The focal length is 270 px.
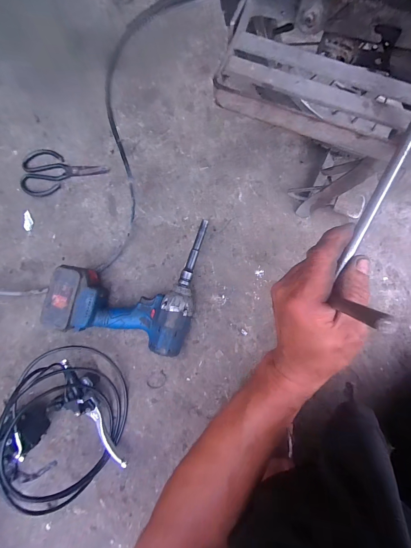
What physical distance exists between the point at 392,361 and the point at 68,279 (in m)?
0.610

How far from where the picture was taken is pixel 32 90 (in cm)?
61.8

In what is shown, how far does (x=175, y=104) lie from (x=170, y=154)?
12.7 centimetres

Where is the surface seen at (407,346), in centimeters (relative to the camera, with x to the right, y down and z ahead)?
(37.9, 13.5, 50.5)

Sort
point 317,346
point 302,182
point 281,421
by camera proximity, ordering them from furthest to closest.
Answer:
point 302,182
point 281,421
point 317,346

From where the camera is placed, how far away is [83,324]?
18.53 inches

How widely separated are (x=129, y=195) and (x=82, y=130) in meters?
0.193

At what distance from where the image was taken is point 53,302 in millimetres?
467

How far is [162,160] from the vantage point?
23.01 inches

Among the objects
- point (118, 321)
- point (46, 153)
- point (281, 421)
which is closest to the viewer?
point (281, 421)

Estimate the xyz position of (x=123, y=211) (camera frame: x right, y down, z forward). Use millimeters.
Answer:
(-173, -131, 563)

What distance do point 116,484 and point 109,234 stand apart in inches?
18.62

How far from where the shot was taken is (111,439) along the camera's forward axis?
0.492m

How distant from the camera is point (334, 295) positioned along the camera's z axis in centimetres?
20.6

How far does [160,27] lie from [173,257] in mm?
553

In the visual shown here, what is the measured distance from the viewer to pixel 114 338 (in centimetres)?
53.4

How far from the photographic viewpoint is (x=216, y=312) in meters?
0.525

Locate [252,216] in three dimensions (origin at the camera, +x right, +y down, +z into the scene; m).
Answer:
(0.095, -0.115, 0.544)

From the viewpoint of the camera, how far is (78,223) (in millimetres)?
572

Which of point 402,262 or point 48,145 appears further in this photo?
point 48,145

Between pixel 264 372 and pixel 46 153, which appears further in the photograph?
pixel 46 153

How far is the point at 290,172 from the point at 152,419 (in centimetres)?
55.3
